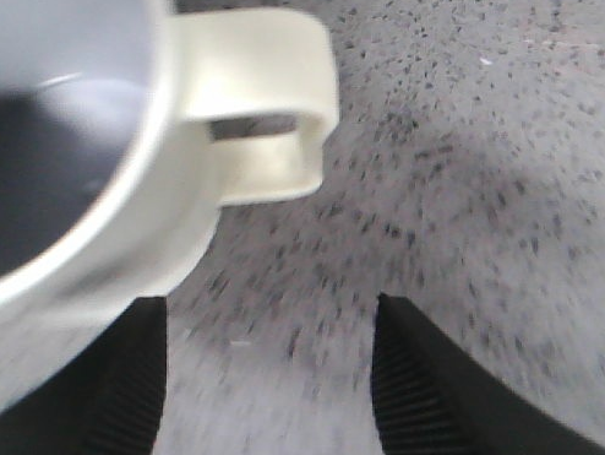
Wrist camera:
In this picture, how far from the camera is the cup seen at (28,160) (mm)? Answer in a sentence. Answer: Its depth is about 173 millimeters.
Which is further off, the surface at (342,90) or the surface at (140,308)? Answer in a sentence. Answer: The surface at (342,90) sits farther back.
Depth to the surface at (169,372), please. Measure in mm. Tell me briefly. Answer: Estimated at 100 millimeters.
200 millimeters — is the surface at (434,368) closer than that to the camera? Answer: yes
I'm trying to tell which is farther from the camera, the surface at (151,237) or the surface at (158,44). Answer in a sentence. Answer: The surface at (151,237) is further away.
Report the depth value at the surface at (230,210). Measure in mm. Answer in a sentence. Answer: Its depth is about 185 millimeters.
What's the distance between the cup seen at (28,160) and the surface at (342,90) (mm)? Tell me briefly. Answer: Best guess: 99 millimeters.
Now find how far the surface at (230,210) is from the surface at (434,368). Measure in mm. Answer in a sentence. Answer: I'd say 108 millimeters.
